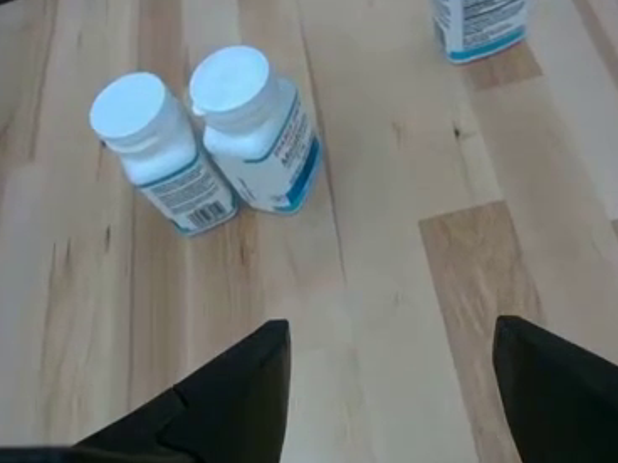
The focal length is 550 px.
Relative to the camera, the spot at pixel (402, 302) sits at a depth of 26.4 centimetres.
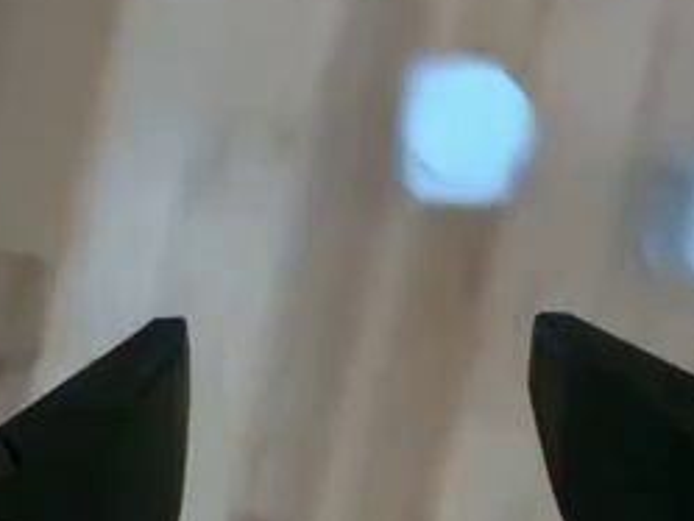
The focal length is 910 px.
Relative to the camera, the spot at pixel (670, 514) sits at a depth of 7.8 centimetres.
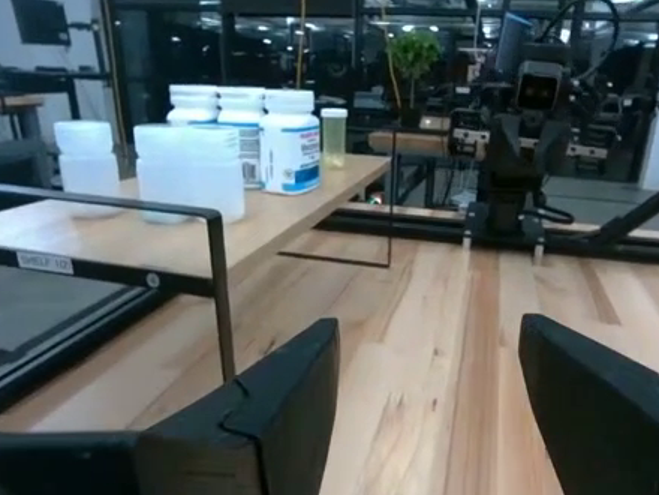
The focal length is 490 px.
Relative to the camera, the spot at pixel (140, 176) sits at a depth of 32.6 centimetres.
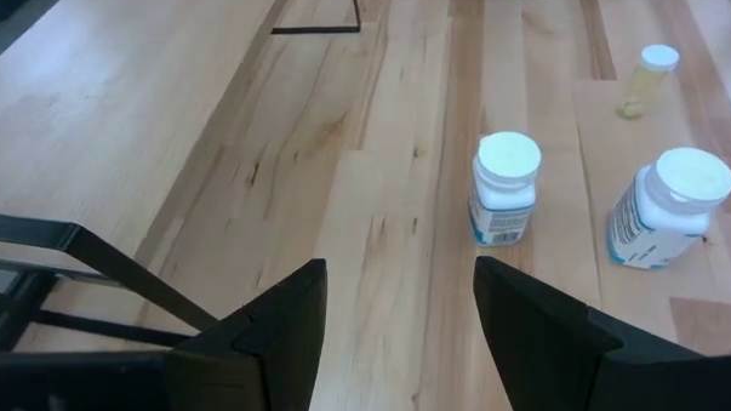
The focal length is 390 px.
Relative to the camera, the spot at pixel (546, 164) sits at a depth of 34.4 centimetres.
